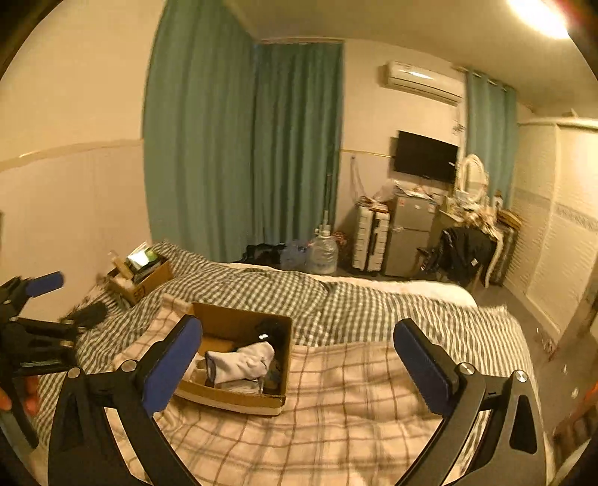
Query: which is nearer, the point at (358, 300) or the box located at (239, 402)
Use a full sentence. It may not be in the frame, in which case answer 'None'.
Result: Of the point at (358, 300) and the box located at (239, 402), the one in front from the camera's view is the box located at (239, 402).
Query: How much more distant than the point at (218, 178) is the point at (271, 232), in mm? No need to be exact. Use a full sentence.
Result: Subtracting the depth of the point at (218, 178) from that of the point at (271, 232) gives 979 mm.
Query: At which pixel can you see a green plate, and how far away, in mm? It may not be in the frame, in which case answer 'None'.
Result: None
